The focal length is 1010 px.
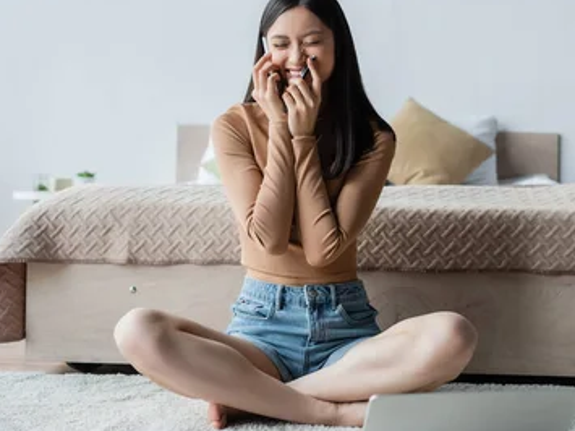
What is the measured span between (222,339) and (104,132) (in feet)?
9.00

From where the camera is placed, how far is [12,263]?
259 centimetres

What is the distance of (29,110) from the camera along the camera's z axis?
4.56 m

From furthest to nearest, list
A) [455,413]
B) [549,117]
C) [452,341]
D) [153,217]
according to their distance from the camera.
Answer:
1. [549,117]
2. [153,217]
3. [452,341]
4. [455,413]

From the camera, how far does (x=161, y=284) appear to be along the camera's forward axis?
2.56 meters

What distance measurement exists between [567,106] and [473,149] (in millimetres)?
599

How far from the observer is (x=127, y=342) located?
1.89 metres

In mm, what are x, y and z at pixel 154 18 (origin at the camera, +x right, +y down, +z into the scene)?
(-597, -884, 4502)

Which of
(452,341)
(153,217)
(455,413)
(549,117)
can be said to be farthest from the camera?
(549,117)

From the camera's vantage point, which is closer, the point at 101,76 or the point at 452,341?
the point at 452,341

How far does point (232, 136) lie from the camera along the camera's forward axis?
212 centimetres

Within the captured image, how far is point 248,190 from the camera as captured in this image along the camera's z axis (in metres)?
2.05

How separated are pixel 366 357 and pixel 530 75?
273 cm

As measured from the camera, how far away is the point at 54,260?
257cm

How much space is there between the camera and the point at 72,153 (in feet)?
14.9

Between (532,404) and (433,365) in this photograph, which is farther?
(433,365)

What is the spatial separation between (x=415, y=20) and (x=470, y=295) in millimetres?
2178

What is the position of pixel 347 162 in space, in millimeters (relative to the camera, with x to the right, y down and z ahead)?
(123, -108, 2065)

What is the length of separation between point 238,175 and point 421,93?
246cm

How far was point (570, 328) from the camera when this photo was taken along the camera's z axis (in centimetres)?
245

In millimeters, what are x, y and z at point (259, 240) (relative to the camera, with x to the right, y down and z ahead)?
(-54, 49, 1990)

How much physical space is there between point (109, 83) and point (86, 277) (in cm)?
211
